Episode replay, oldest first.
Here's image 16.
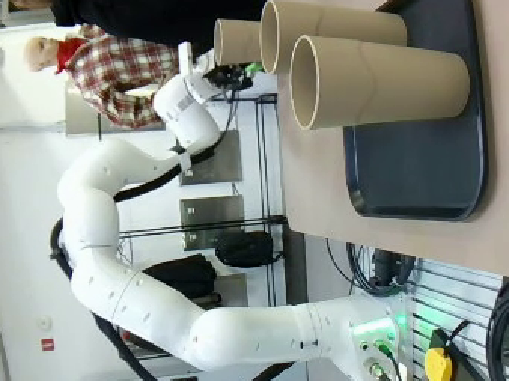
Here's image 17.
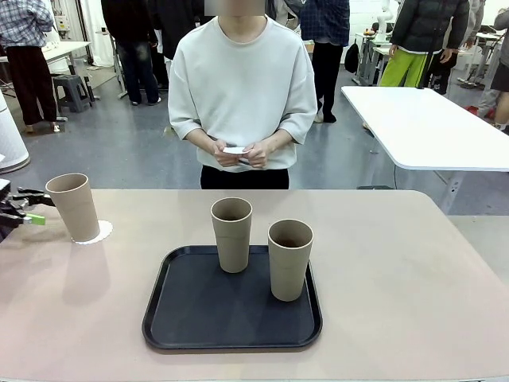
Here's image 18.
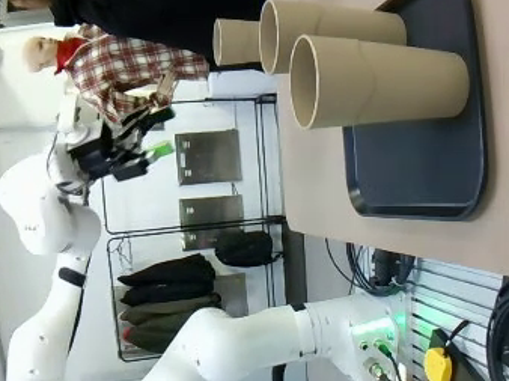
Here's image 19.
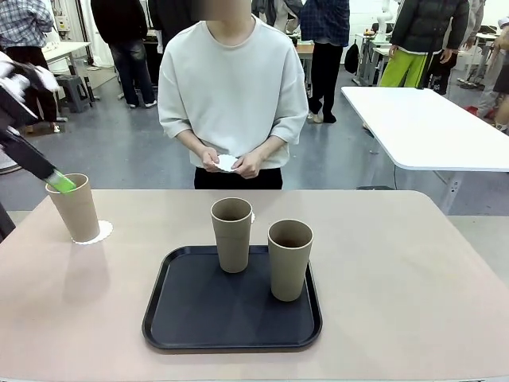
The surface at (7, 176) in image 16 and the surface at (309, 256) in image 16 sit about 255 centimetres from each other.
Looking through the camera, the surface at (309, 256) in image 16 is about 416 centimetres away.
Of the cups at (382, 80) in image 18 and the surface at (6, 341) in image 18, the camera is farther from the surface at (6, 341) in image 18.
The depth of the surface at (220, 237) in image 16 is 443 centimetres.
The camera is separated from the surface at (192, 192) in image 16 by 447 centimetres.
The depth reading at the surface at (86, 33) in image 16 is 236 centimetres.
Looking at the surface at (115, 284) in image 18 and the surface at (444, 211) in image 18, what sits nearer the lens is the surface at (444, 211) in image 18.
